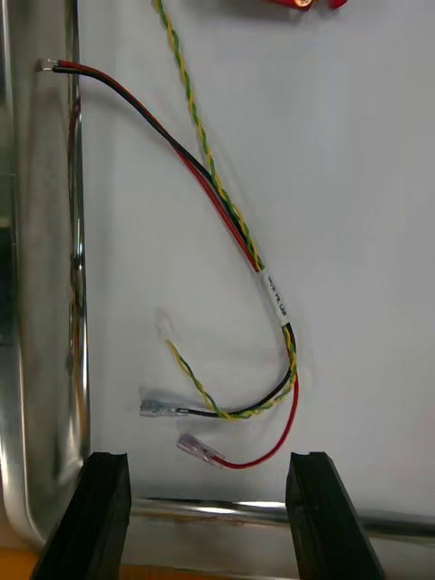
How far into the scene is the shiny wall at [42, 272], counting from the camera? 13 centimetres
Estimate the distance between the camera and the point at [314, 350]. 15 centimetres
Distance, the shiny wall at [42, 272] to the point at [419, 193]? 14 centimetres
